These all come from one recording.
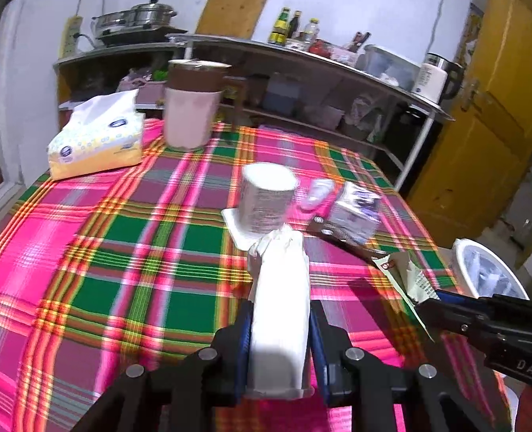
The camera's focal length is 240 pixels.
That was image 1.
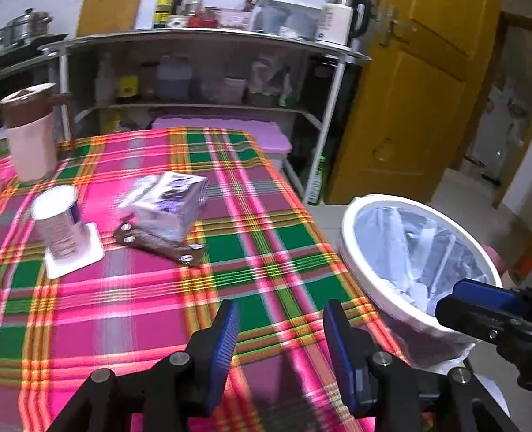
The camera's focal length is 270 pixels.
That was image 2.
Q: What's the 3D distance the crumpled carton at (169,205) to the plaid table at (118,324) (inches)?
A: ~4.4 inches
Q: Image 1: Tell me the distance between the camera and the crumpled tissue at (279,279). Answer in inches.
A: It's roughly 4.2 inches from the lens.
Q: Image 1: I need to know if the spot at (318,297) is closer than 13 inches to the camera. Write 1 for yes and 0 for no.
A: 1
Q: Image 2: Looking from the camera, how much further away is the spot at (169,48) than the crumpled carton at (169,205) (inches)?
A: The spot at (169,48) is 29.7 inches farther back.
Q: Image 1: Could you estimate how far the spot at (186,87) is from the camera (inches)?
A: Depth: 11.3 inches.
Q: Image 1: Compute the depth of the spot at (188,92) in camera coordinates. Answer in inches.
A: Somewhere near 11.5 inches.
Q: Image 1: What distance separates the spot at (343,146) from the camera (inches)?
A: I'd say 48.4 inches.
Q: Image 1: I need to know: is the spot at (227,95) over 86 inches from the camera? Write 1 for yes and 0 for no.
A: 0
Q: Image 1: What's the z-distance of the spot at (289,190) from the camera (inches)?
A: 7.9 inches.
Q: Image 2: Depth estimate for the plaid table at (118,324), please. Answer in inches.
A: Roughly 6.8 inches.
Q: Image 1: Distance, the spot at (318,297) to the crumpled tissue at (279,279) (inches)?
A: Best guess: 3.8 inches.
